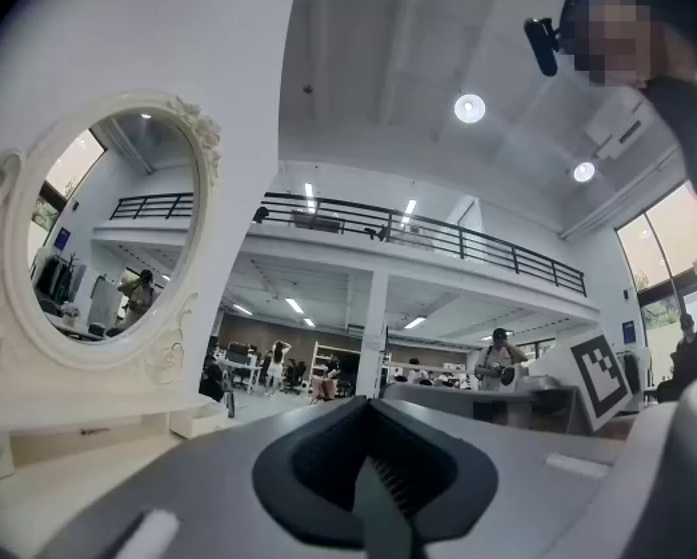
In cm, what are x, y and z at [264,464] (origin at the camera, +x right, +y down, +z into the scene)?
(-2.7, 5.4, 4.4)

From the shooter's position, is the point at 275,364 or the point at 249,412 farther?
the point at 275,364

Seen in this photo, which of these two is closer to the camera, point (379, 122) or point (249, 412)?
point (249, 412)

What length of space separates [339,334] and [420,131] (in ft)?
17.270

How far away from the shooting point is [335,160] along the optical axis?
4090mm

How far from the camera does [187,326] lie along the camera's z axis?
1.899 ft

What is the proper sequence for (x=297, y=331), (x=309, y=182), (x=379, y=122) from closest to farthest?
(x=379, y=122), (x=309, y=182), (x=297, y=331)

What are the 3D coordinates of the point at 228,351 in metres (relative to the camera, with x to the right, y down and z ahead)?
(-3.225, 1.841, 4.767)

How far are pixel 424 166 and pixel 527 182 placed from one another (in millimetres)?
2503

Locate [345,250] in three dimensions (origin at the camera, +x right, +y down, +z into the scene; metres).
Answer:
(-0.041, -0.432, 2.954)

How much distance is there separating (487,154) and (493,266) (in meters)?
2.512

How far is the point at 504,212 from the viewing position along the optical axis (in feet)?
12.741

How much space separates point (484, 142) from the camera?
334.5cm

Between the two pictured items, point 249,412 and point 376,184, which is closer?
point 249,412

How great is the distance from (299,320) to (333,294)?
188.8cm

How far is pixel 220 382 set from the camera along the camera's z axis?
296.7 cm

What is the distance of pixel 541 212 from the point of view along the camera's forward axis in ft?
11.972

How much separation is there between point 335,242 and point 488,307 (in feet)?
10.930

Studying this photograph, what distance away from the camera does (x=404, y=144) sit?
3.767 m

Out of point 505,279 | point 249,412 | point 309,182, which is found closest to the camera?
point 505,279

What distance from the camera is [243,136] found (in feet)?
2.328

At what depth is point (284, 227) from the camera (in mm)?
3020

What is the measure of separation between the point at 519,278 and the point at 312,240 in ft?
11.661
